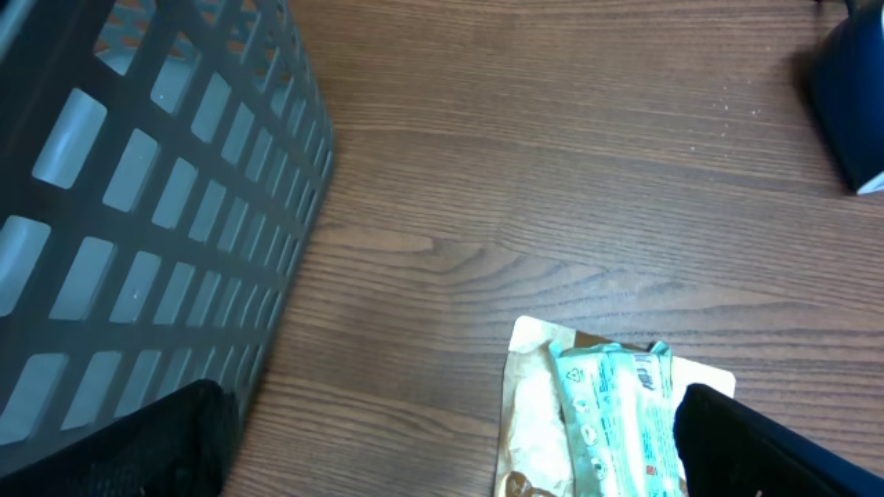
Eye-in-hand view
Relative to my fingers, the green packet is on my right.
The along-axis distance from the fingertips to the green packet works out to 0.148 meters.
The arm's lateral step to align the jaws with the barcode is 0.131 meters right.
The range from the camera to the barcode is 0.293 meters.
